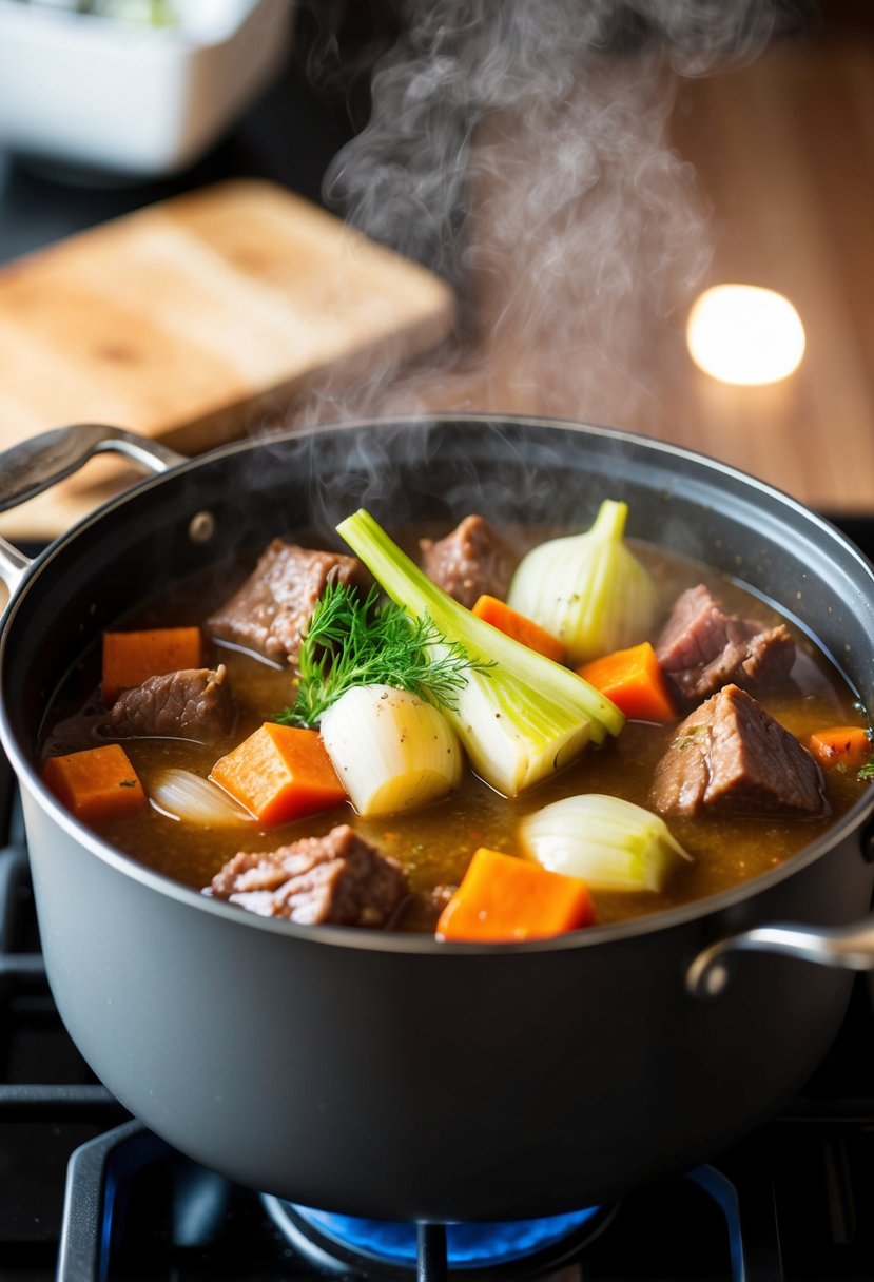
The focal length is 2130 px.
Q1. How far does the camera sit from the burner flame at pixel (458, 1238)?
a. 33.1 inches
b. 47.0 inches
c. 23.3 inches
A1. c.

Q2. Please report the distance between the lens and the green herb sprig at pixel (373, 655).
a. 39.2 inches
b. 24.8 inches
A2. b.

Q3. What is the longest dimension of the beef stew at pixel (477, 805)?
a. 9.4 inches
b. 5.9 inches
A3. a.

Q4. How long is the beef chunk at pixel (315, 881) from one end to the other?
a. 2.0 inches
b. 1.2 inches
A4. a.

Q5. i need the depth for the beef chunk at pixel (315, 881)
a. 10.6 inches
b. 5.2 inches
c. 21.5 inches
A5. c.

